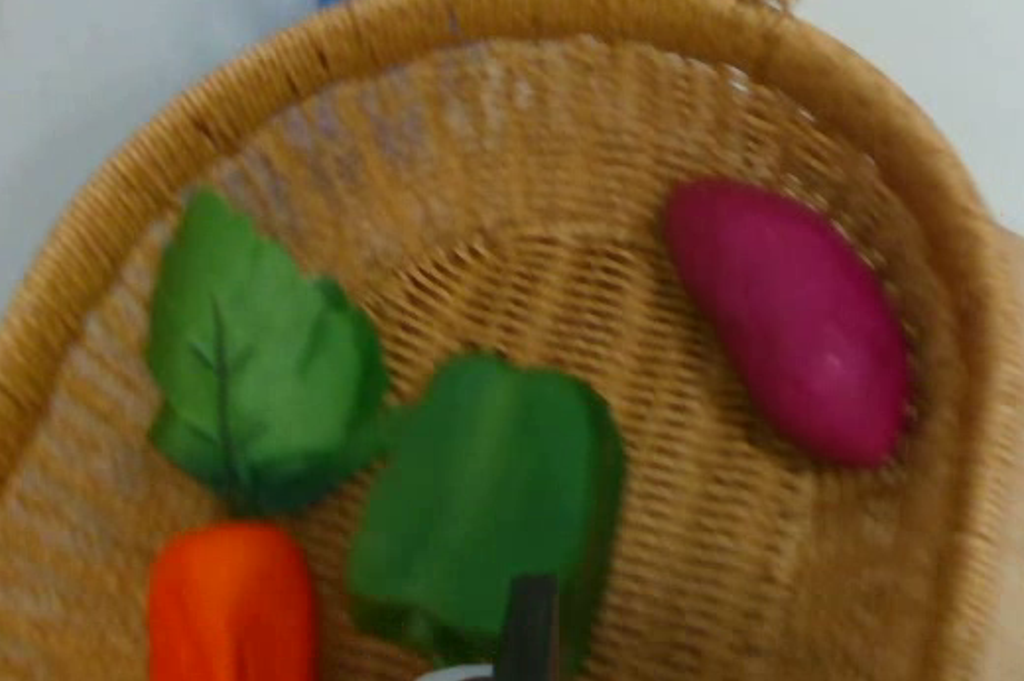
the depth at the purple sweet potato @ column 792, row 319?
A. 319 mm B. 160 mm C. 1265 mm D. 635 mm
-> A. 319 mm
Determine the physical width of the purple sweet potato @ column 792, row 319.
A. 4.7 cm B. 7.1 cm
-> A. 4.7 cm
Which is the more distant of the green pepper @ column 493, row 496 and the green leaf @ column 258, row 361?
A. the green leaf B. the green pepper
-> A. the green leaf
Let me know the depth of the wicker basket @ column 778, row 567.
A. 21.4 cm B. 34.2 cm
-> B. 34.2 cm
